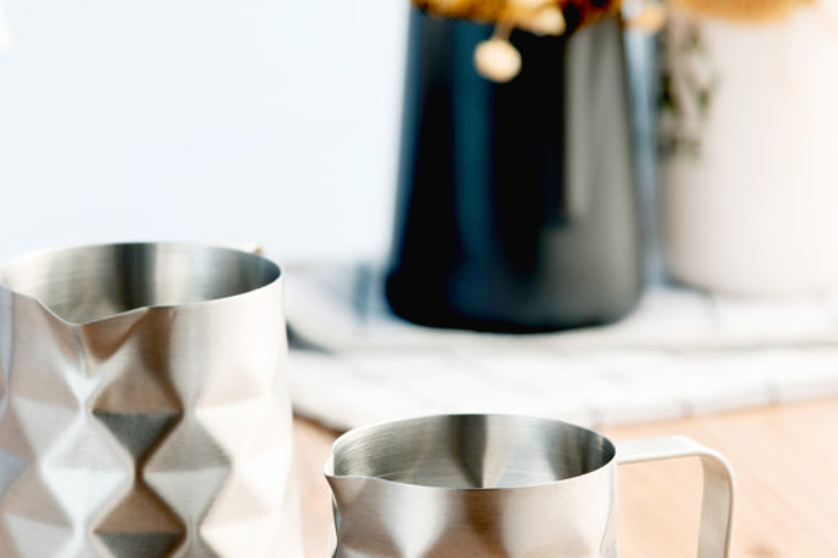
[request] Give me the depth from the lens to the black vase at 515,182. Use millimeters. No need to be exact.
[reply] ~953 mm
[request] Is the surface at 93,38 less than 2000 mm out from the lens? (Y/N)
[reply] Y
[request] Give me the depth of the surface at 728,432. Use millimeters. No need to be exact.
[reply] ~889 mm
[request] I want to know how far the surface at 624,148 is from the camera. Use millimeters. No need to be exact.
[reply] ~976 mm
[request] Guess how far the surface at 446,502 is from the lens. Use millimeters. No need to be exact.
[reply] ~550 mm
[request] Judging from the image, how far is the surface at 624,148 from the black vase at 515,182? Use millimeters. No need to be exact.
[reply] ~55 mm
